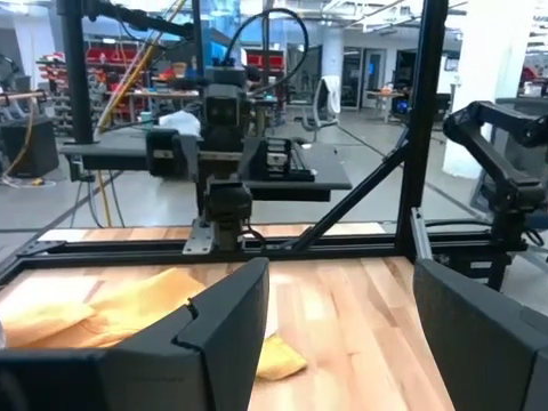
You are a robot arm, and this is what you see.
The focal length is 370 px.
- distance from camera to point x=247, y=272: 9.4 centimeters.
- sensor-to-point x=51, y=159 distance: 416.0 centimeters.
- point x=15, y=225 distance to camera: 290.8 centimeters.
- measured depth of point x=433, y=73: 60.8 centimeters.
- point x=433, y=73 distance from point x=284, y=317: 47.3 centimeters.
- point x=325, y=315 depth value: 55.9 centimeters.
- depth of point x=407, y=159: 67.0 centimeters.
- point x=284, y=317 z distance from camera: 55.6 centimeters.
